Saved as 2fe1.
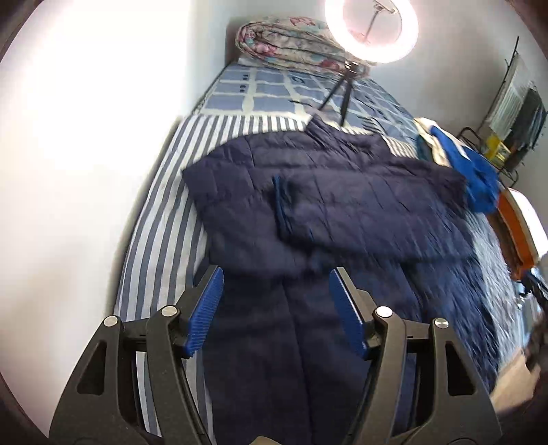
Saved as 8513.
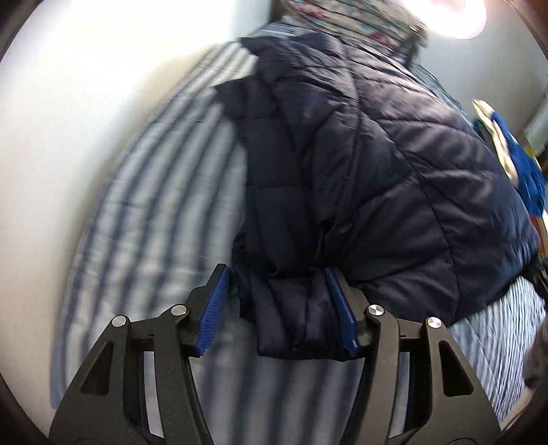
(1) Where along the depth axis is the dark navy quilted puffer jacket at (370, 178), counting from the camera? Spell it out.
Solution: Ten centimetres
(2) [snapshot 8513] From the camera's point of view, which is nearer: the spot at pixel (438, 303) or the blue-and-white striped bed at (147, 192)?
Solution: The spot at pixel (438, 303)
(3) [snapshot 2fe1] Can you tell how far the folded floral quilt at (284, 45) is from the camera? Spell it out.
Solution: Seventy-seven centimetres
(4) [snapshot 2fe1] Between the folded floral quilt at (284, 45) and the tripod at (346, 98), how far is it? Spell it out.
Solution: Fifty-seven centimetres
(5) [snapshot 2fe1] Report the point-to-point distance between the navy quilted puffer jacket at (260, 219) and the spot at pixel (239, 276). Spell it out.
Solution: Eight centimetres
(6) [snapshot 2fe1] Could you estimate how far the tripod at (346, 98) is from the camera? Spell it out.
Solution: Fifty-two centimetres
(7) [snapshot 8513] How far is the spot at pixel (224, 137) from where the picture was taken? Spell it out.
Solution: Eighteen centimetres
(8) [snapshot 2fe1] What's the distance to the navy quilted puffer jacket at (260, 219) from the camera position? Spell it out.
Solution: Twenty-eight centimetres
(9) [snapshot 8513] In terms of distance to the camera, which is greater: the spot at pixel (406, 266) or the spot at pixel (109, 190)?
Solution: The spot at pixel (109, 190)
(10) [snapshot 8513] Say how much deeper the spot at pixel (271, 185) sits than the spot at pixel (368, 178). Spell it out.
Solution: Two centimetres
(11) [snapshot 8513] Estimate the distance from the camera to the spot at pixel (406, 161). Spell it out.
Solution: Eleven centimetres
